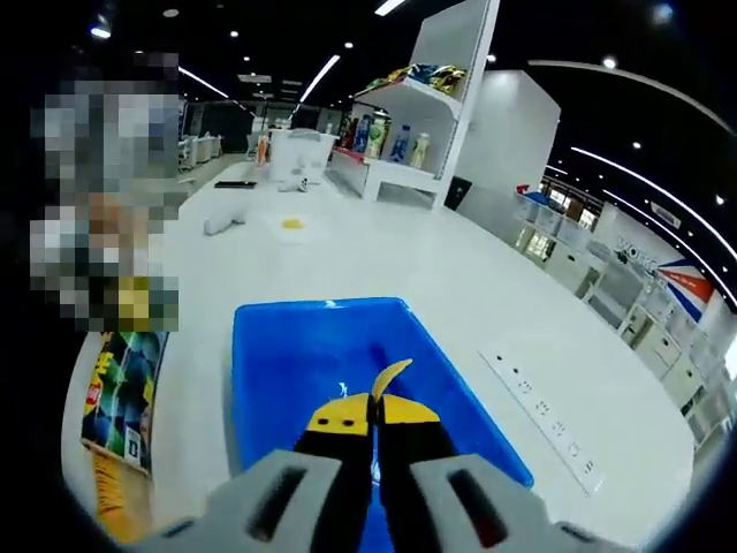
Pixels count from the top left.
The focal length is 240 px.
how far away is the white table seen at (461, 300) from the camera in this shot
17.2 inches
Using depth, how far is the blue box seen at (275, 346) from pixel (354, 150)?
45.1 inches
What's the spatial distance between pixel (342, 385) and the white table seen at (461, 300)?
11.3 inches
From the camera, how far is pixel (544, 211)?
77.0 inches
